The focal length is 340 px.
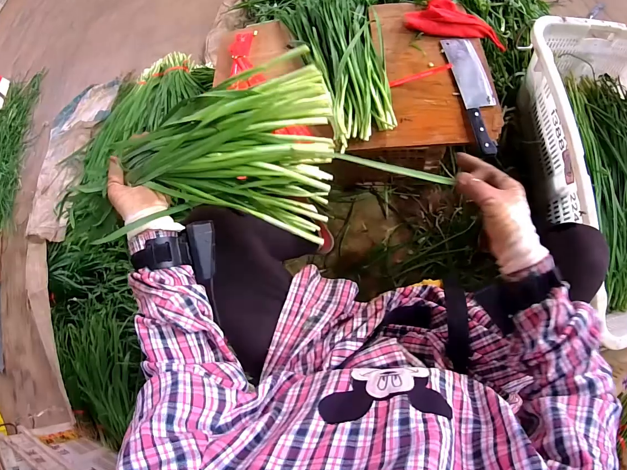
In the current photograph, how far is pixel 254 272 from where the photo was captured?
528 millimetres

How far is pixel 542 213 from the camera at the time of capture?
2.271 ft

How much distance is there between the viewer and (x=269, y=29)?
69.3 centimetres

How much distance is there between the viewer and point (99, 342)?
0.74 m

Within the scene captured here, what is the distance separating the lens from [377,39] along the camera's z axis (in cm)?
60.7

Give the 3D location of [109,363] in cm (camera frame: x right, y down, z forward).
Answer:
(-52.5, 34.6, 72.8)

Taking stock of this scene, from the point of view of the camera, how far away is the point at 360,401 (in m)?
0.28

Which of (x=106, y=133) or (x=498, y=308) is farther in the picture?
(x=106, y=133)

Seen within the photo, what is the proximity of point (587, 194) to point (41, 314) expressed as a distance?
145.7cm

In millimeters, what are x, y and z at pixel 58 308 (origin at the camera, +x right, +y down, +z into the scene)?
(-846, 267, 890)

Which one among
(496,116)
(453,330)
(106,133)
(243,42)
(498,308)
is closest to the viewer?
(498,308)

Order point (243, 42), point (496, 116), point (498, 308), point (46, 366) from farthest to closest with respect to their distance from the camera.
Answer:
point (46, 366) > point (243, 42) > point (496, 116) > point (498, 308)

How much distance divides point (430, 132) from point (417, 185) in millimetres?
297

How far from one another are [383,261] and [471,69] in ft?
1.68

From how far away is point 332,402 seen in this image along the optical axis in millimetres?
288

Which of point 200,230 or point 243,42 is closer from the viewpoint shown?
point 200,230

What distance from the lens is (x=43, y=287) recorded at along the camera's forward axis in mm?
840

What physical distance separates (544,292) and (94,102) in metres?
1.48

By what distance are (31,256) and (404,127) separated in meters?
1.23

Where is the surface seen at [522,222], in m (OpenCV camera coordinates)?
(0.234, -0.009, 0.330)

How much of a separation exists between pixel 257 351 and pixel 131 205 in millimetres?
275

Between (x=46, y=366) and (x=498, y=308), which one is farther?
(x=46, y=366)

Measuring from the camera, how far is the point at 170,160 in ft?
1.17
